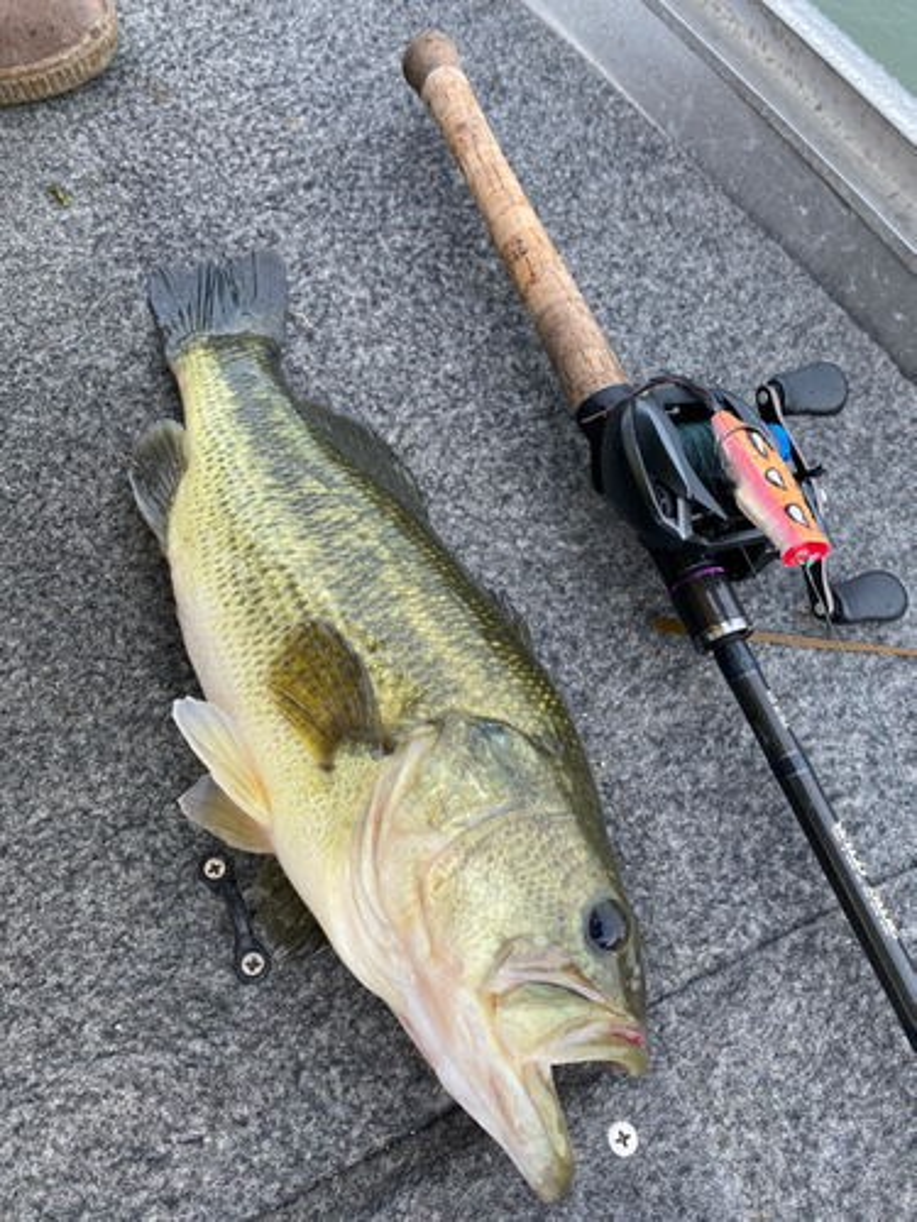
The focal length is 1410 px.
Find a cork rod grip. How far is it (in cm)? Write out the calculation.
Location: (512, 221)
Opposite edges: (419, 35), (595, 387)
Size in the image = sqrt((595 - 419)^2 + (387 - 35)^2) = 394 px
Actual size: about 17.4 cm
Depth = focal length * actual size / size in the image = 1410 * 17.4 / 394 = 62.3 cm
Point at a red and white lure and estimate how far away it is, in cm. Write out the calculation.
Location: (766, 490)
Opposite edges: (717, 411), (810, 558)
Size in the image = sqrt((810 - 717)^2 + (558 - 411)^2) = 174 px
Actual size: about 6.3 cm
Depth = focal length * actual size / size in the image = 1410 * 6.3 / 174 = 51.1 cm
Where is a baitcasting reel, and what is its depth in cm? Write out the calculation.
Location: (700, 490)
Opposite edges: (592, 394), (905, 597)
Size in the image = sqrt((905 - 592)^2 + (597 - 394)^2) = 373 px
Actual size: about 14.3 cm
Depth = focal length * actual size / size in the image = 1410 * 14.3 / 373 = 54.1 cm
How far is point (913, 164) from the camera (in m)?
0.640
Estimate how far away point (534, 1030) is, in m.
0.428
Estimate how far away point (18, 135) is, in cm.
66.4
